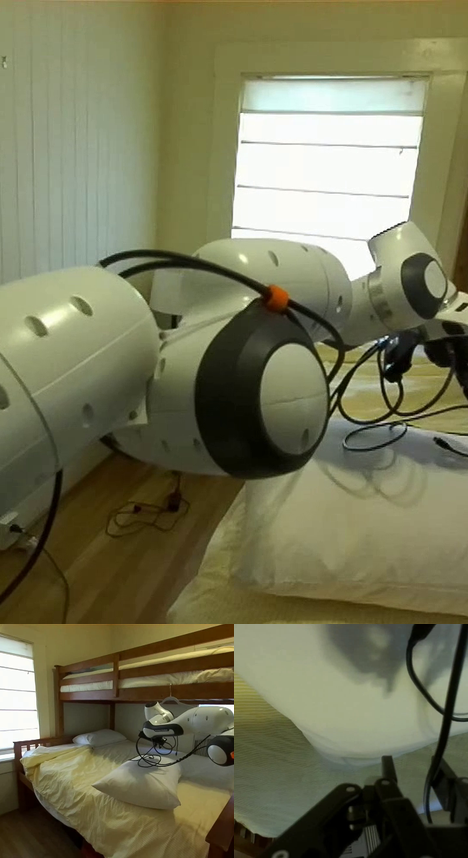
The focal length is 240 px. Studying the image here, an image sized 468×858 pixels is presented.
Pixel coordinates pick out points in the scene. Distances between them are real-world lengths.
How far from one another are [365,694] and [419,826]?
16.4cm

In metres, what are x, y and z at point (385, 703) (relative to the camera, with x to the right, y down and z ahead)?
(0.035, -0.039, 0.243)

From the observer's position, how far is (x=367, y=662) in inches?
7.73

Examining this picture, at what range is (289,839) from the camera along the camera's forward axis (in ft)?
0.29

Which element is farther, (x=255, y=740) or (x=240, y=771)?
(x=240, y=771)

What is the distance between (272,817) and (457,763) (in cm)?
68.5

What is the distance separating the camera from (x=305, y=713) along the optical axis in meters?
0.25

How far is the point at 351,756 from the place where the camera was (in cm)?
35.2

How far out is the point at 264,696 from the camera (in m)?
0.23

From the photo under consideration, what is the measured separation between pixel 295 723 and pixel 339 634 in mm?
126

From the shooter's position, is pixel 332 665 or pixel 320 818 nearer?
pixel 320 818

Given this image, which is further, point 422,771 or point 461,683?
point 422,771

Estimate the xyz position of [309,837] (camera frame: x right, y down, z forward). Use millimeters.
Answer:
(-15, 36, 90)

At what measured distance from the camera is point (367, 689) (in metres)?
0.22

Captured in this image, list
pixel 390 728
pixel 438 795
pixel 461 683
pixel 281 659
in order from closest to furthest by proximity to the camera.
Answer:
1. pixel 438 795
2. pixel 281 659
3. pixel 461 683
4. pixel 390 728

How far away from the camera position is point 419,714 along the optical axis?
0.877ft

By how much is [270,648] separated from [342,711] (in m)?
0.09

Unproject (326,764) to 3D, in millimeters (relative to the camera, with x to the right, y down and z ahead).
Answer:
(-70, 67, 686)

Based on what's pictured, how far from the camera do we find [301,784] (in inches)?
29.43

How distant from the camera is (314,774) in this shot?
2.348 feet

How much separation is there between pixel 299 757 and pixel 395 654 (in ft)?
1.59

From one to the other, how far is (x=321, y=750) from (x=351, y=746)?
0.08 metres

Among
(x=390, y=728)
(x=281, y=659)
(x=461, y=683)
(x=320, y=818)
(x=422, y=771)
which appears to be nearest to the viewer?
(x=320, y=818)
